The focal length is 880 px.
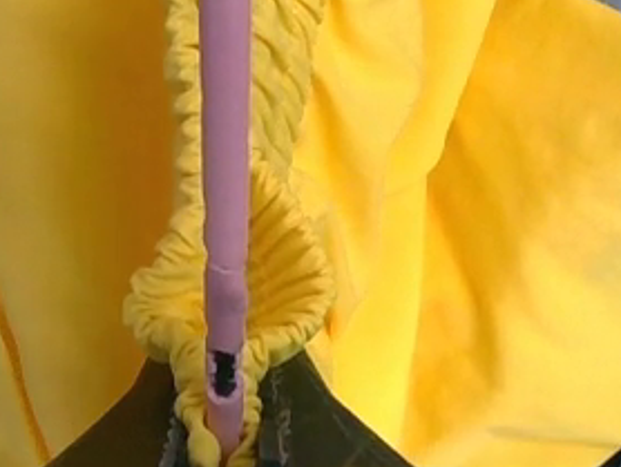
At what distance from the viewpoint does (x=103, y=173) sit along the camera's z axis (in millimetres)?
175

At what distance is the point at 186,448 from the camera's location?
0.299 ft

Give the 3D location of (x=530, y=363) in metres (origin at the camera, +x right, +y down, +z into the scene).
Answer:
(0.056, 0.033, 0.230)

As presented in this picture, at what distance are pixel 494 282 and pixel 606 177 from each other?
0.121ft

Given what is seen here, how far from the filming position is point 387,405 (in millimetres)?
220

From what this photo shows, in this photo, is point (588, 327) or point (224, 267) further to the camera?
point (588, 327)

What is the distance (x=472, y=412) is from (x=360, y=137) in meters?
0.10

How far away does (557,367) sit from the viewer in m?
0.23

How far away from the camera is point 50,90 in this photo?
0.572 ft

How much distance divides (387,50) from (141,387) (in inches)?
3.53

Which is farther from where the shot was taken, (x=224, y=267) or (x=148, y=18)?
(x=148, y=18)

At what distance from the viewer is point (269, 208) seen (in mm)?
122

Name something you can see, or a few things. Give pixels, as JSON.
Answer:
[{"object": "pale pink hanger", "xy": [222, 3]}]

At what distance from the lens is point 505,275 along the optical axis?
0.22m

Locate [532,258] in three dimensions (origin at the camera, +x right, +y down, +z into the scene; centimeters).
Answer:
(5.4, 0.6, 21.9)

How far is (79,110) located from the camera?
175 mm

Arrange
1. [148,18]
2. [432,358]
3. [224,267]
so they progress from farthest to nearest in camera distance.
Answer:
[432,358] → [148,18] → [224,267]

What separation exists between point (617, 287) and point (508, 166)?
4.3 cm
